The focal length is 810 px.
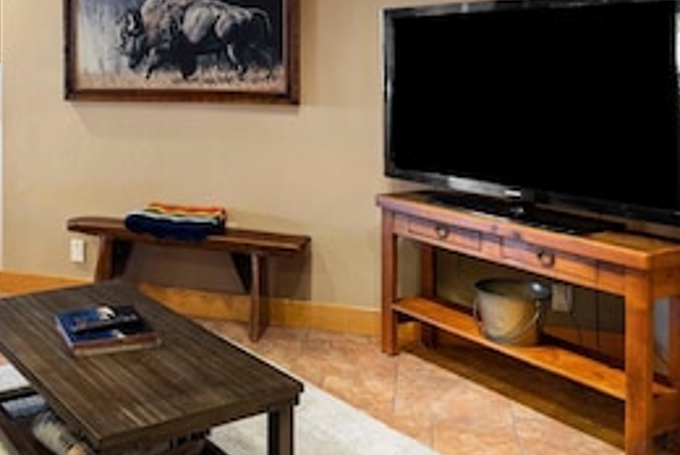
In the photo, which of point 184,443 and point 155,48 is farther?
point 155,48

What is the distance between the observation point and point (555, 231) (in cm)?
309

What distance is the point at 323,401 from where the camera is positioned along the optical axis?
3228 millimetres

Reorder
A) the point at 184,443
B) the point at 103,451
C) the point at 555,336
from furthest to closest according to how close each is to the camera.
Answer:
the point at 555,336
the point at 184,443
the point at 103,451

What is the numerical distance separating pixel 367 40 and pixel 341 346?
1438 millimetres

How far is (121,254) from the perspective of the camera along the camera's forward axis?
4.23m

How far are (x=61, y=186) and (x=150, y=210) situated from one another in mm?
593

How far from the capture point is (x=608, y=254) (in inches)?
114

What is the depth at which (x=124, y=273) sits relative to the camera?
14.0 feet

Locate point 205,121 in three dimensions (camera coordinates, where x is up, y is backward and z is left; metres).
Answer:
(0.54, -4.08, 0.69)

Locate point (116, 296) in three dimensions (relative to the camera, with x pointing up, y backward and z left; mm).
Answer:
(-244, -2785, 785)

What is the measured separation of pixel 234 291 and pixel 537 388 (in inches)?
58.1

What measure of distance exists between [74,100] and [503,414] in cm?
252

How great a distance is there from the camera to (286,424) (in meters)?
2.23

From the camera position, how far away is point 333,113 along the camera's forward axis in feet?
13.1

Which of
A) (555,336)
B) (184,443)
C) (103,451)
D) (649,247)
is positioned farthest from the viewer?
(555,336)

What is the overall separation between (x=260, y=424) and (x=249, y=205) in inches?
55.4

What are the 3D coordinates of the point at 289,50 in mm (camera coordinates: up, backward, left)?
(858, -3915, 257)

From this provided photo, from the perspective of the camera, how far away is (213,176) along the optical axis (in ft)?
13.5

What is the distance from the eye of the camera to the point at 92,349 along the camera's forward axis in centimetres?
229

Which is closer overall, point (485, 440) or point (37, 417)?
point (37, 417)

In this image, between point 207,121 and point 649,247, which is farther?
point 207,121

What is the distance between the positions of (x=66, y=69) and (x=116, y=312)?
2.04 metres
